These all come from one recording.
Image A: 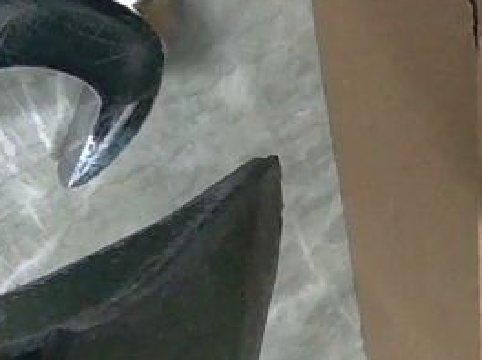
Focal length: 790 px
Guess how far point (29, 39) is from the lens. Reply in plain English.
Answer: Somewhere near 14.2 centimetres.
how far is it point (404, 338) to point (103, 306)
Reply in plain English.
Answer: I get 13.4 centimetres.
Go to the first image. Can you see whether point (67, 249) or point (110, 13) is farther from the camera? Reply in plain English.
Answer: Point (67, 249) is the farther one.
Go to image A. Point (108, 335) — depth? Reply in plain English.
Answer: That's 8.0 centimetres.
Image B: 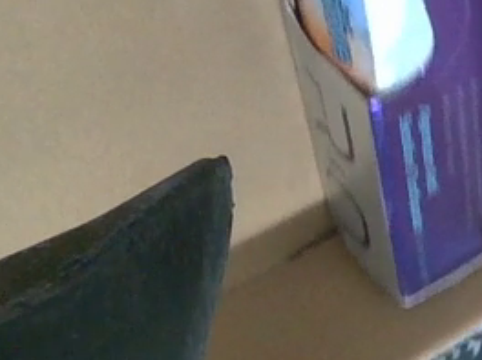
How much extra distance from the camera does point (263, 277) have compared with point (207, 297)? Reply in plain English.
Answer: Just about 14.2 centimetres.
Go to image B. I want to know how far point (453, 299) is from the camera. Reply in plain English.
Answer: I'd estimate 25.9 centimetres.
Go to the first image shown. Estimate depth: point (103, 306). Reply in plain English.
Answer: It's about 8.8 centimetres away.
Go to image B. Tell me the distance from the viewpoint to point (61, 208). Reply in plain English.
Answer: About 24.1 centimetres from the camera.
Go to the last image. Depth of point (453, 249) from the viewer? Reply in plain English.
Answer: I'd estimate 24.8 centimetres.
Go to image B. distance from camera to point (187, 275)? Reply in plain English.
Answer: 13.3 centimetres or so.
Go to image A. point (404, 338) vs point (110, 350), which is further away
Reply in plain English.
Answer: Point (404, 338) is more distant.
